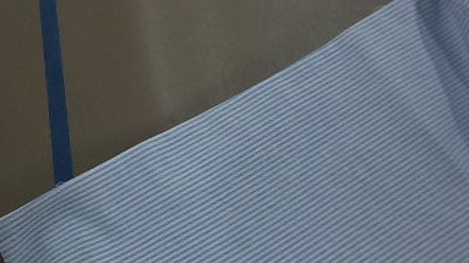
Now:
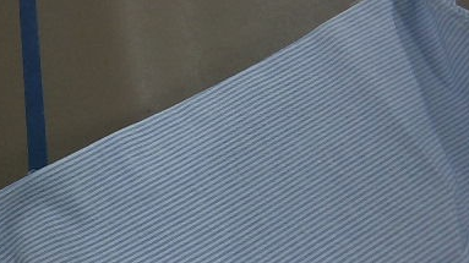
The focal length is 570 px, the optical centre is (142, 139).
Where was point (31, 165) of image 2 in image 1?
[57, 177]
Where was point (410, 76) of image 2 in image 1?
[436, 81]
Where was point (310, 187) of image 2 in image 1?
[337, 195]
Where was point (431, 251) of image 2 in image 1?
[461, 257]
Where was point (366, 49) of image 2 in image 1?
[391, 54]
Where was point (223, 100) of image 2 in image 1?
[248, 109]
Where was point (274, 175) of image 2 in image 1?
[301, 183]
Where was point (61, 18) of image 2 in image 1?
[83, 29]
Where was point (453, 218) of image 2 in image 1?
out of view
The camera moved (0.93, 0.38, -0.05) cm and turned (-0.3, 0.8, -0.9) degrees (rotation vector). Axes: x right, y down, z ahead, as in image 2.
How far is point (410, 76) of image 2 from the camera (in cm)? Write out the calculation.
Match in image 1: (436, 81)
Lens distortion: small
Without the rotation = (436, 81) rotated by (0.3, -0.8, 0.9) degrees = (427, 83)
Parallax in x = 427 - 410 = 17 px
Pixels from centre = 427 - 142 = 285 px
Depth = (focal length * move right - pixels from centre * move ahead) / parallax = (570 * 0.93 - 285 * (-0.05)) / 17 = (530.1 - (-14.25)) / 17 = 544.35 / 17 = 32.0 cm
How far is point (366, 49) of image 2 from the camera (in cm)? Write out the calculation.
Match in image 1: (391, 54)
Lens distortion: small
Without the rotation = (391, 54) rotated by (0.3, -0.8, 0.9) degrees = (383, 55)
Parallax in x = 383 - 366 = 17 px
Pixels from centre = 383 - 142 = 241 px
Depth = (focal length * move right - pixels from centre * move ahead) / parallax = (570 * 0.93 - 241 * (-0.05)) / 17 = (530.1 - (-12.05)) / 17 = 542.15 / 17 = 31.9 cm
